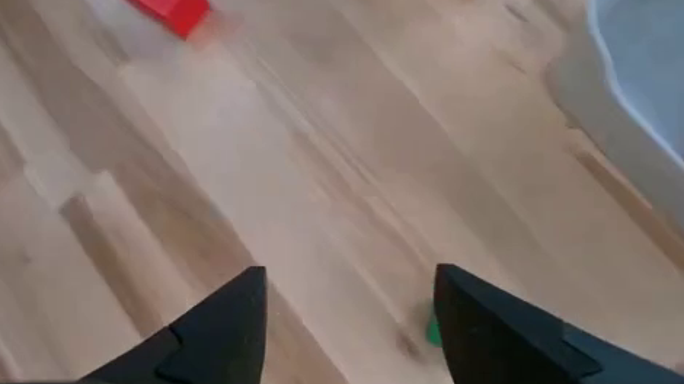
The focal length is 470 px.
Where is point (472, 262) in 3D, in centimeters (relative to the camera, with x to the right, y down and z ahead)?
(7.3, 4.0, 27.1)

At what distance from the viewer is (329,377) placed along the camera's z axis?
0.885 ft

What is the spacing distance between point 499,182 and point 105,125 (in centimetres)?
25.1

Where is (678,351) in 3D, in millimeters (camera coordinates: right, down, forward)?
(176, 84, 255)

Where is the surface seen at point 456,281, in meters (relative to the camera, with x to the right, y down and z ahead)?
(0.023, 0.018, 0.096)

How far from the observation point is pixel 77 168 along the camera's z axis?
302 mm

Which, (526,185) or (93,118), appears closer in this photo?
(526,185)

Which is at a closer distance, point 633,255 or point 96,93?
point 633,255

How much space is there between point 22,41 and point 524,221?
0.35 metres

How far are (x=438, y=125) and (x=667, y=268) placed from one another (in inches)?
5.63

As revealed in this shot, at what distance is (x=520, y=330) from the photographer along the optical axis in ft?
0.24

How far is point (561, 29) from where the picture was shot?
0.28 m

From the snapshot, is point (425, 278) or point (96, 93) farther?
point (96, 93)

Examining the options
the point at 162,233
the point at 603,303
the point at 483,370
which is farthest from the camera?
the point at 162,233

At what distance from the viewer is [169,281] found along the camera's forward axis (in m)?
0.29

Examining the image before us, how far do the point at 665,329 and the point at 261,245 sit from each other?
0.23 metres

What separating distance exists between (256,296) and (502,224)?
0.21 metres

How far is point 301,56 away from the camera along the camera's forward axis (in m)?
0.29

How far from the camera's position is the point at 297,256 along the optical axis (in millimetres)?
280

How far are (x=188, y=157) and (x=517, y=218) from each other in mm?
200

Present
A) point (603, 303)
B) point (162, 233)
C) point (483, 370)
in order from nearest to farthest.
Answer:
point (483, 370) → point (603, 303) → point (162, 233)

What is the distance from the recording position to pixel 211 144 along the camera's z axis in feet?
0.96

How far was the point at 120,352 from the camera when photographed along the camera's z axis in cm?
28.3
